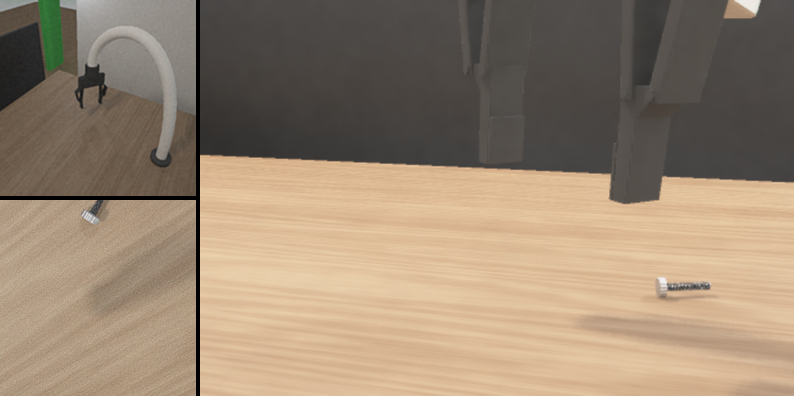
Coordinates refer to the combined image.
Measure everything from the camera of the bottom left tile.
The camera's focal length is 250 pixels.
Query: How far away from the viewer does the bolt seen at (100, 200) sit?
Result: Approx. 14.5 cm.
Query: How far away from the viewer does point (14, 229) sit?
Result: Approx. 16.1 cm.
Query: Depth to point (93, 263), please.
Result: Approx. 16.7 cm.
Query: How far away does point (190, 238) sit from the point where this was shot?
Result: Approx. 15.8 cm.
Query: How far is point (129, 263) from me, looking through this camera?
Result: Approx. 16.6 cm.
